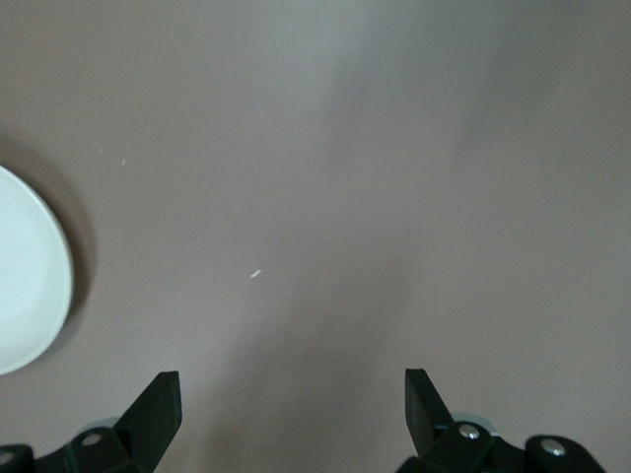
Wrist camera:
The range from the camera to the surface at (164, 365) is thirty-five centimetres.
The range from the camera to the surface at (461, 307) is thirty-three centimetres.
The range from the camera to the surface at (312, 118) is thirty centimetres.
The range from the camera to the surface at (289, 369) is thirty-five centimetres.
